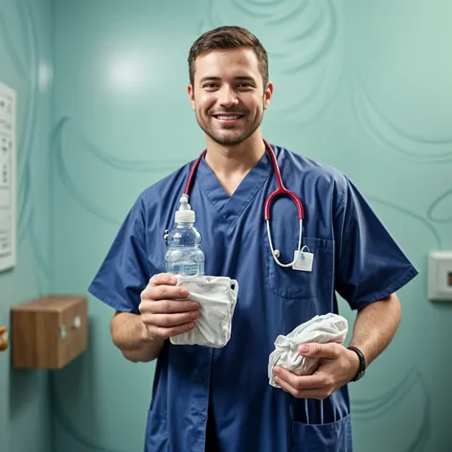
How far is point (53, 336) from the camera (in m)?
1.962
